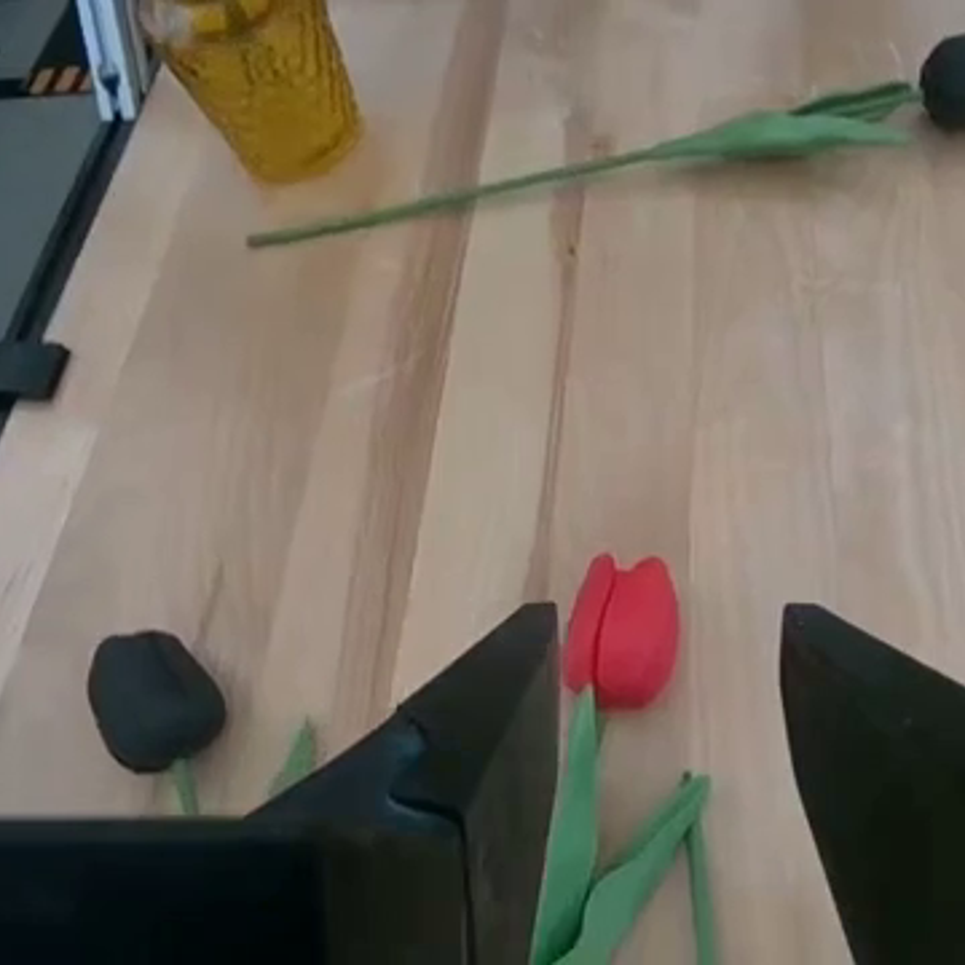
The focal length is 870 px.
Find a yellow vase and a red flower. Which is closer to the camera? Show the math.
Yellow vase: at (253, 57), depth ≈ 34.2 cm
Red flower: at (623, 631), depth ≈ 24.8 cm
Depths: 24.8 < 34.2
Closer: red flower
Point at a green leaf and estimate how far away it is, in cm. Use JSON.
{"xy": [569, 867], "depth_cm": 23.5}
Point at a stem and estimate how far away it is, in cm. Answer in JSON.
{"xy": [467, 197], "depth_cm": 37.2}
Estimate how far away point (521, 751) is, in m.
0.076
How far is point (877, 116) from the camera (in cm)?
36.0
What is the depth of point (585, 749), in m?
0.245
